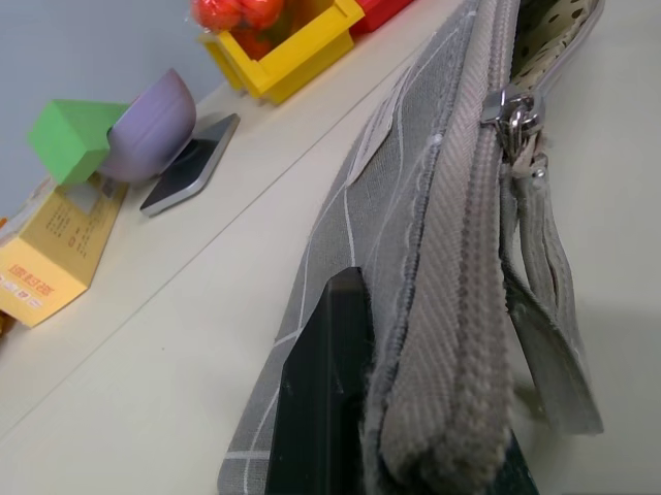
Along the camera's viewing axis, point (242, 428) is 0.13 meters out.
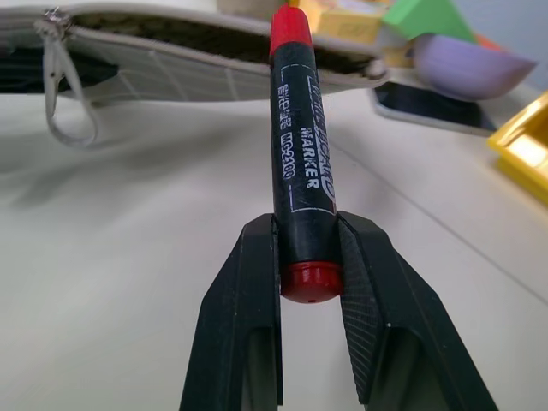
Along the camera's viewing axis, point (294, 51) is 0.13 meters out.
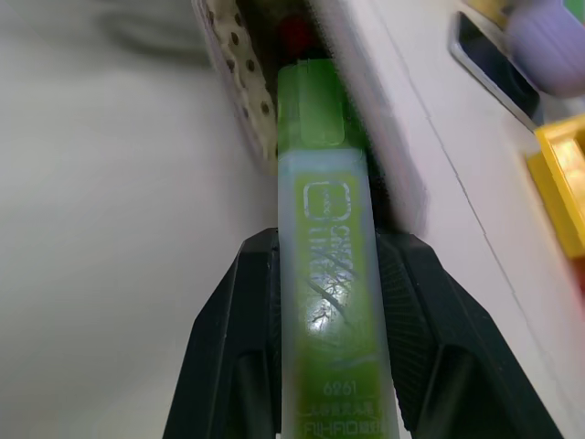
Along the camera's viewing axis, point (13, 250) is 0.11 meters out.
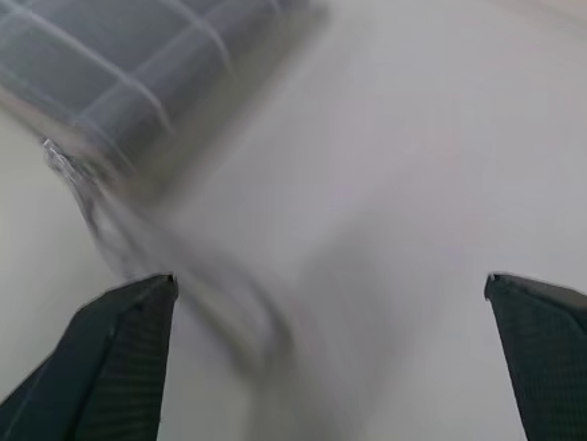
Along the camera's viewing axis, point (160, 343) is 0.09 meters out.
